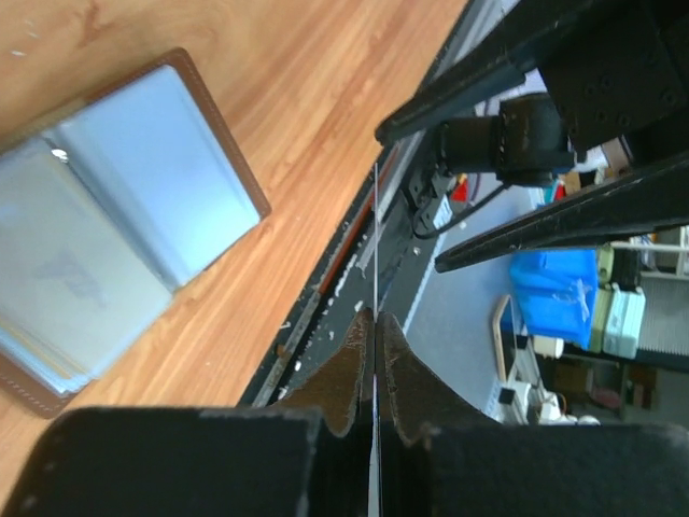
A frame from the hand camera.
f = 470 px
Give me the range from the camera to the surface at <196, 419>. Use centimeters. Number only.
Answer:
3.4
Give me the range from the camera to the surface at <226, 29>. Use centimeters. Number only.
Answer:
28.0
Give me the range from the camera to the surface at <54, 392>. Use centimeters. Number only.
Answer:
21.2
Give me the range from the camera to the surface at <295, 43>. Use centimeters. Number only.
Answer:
32.8
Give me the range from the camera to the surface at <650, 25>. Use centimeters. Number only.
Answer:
13.5
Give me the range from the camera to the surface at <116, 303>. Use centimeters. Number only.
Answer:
22.8
